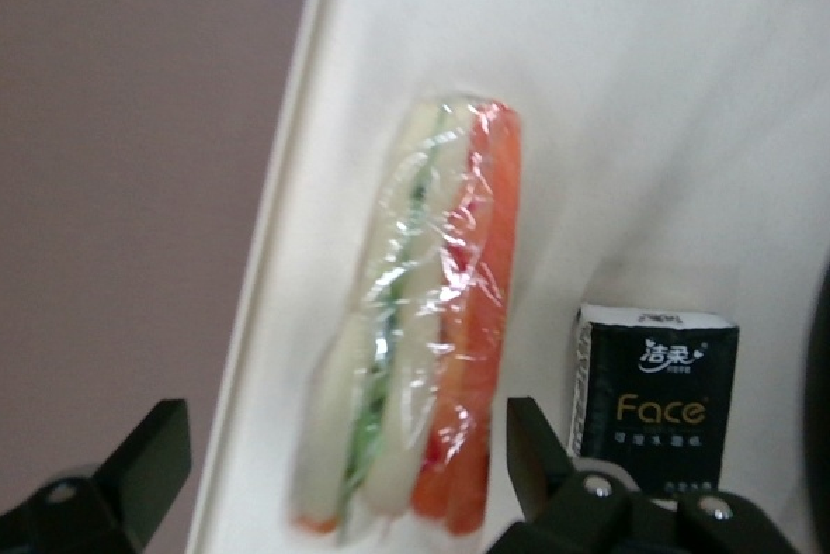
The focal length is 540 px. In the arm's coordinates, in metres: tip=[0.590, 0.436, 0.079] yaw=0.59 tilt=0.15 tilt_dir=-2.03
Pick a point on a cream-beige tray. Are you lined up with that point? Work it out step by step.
Cream-beige tray: at (662, 61)
Spot straight below the gripper: (373, 347)
Gap right in the image ≈ 0.104 m
Gap up in the image ≈ 0.098 m
Image right, in the arm's axes = (cos(yaw), sin(yaw)) = (cos(0.59), sin(0.59)) = (0.831, 0.556)
Image up, in the arm's axes = (-sin(yaw), cos(yaw)) = (-0.556, 0.831)
Move = gap right * image right + gap up * image up = 0.104 * (0.831, 0.556) + 0.098 * (-0.556, 0.831) = (0.032, 0.139) m
New position = tip + move = (0.590, 0.436) + (0.032, 0.139) = (0.622, 0.575) m
Length of the move = sqrt(0.032^2 + 0.139^2) = 0.143 m
Lined up (within 0.02 m)? 0.143 >= 0.02, so no
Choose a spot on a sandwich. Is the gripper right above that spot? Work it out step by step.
Sandwich: at (422, 331)
Spot straight below the gripper: (373, 347)
Gap right in the image ≈ 0.017 m
Gap up in the image ≈ 0.007 m
Image right, in the arm's axes = (cos(yaw), sin(yaw)) = (cos(0.59), sin(0.59)) = (0.831, 0.556)
Image up, in the arm's axes = (-sin(yaw), cos(yaw)) = (-0.556, 0.831)
Move = gap right * image right + gap up * image up = 0.017 * (0.831, 0.556) + 0.007 * (-0.556, 0.831) = (0.010, 0.015) m
New position = tip + move = (0.590, 0.436) + (0.010, 0.015) = (0.600, 0.451) m
Length of the move = sqrt(0.010^2 + 0.015^2) = 0.018 m
Lined up (within 0.02 m)? 0.018 < 0.02, so yes
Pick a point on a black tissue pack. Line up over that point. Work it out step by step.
Black tissue pack: at (655, 401)
Spot straight below the gripper: (373, 347)
Gap right in the image ≈ 0.101 m
Gap up in the image ≈ -0.025 m
Image right, in the arm's axes = (cos(yaw), sin(yaw)) = (cos(0.59), sin(0.59)) = (0.831, 0.556)
Image up, in the arm's axes = (-sin(yaw), cos(yaw)) = (-0.556, 0.831)
Move = gap right * image right + gap up * image up = 0.101 * (0.831, 0.556) + (-0.025) * (-0.556, 0.831) = (0.098, 0.035) m
New position = tip + move = (0.590, 0.436) + (0.098, 0.035) = (0.688, 0.471) m
Length of the move = sqrt(0.098^2 + 0.035^2) = 0.104 m
Lined up already (within 0.02 m)? 0.104 >= 0.02, so no
